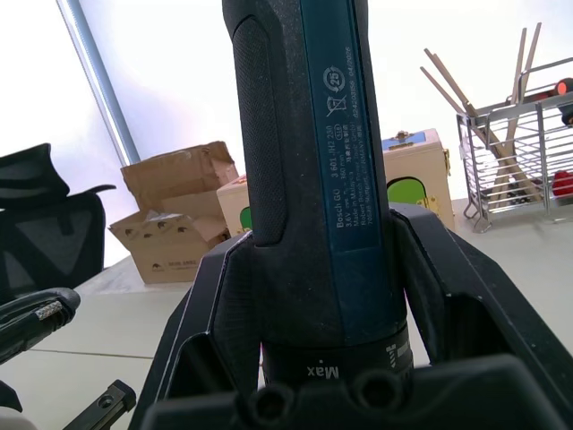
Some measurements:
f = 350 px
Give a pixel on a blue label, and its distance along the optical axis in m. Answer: (x=345, y=161), 0.08 meters
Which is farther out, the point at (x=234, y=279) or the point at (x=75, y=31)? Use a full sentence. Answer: Ranking the point at (x=234, y=279) and the point at (x=75, y=31) by depth, the farther comes out as the point at (x=75, y=31).
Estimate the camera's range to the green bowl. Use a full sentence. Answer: I'd need a view that shows the green bowl, and this one doesn't.
